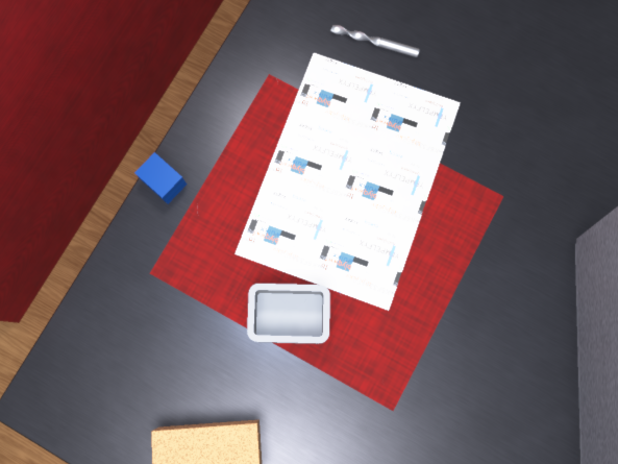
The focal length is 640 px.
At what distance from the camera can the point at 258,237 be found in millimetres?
827

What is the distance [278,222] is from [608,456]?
45.9 centimetres

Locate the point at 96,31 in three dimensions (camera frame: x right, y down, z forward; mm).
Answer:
(-394, -371, 1177)

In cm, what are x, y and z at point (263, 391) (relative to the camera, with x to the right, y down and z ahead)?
(-5.7, 19.9, 79.0)

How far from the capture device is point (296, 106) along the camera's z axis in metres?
0.861

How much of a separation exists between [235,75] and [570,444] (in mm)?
641

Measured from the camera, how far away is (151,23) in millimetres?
1359

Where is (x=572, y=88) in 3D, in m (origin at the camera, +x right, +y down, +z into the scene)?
(0.357, -0.194, 0.871)

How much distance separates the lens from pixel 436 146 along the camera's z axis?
2.797ft

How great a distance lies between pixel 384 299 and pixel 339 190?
15.4 cm

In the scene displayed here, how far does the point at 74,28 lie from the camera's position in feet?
3.636

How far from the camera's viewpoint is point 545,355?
80.3 centimetres

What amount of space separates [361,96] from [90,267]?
42.4 cm

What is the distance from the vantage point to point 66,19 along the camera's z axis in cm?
107.3

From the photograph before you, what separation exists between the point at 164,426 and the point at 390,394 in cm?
28.3

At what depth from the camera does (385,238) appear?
82.8 cm

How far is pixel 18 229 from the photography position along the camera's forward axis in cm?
127.4
